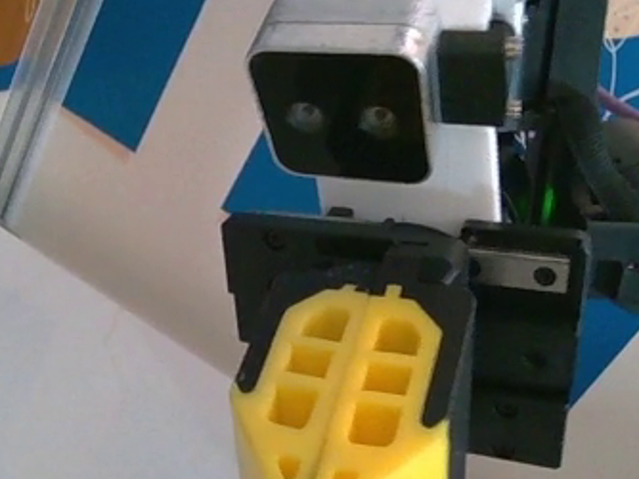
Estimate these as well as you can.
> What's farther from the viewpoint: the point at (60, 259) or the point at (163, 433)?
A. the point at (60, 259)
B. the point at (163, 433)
A.
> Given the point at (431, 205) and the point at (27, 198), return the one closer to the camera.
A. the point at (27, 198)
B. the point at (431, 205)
B.
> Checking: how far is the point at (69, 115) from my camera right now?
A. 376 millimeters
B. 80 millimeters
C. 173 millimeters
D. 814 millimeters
D.
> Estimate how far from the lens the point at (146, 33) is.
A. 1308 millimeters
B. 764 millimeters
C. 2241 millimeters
B.
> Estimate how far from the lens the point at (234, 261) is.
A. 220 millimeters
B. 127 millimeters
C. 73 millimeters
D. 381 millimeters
A.
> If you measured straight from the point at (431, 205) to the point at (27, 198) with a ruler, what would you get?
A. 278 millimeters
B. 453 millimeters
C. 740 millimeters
C.
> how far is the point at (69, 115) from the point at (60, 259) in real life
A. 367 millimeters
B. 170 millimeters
B.
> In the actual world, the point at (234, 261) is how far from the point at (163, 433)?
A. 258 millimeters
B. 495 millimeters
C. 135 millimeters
B.
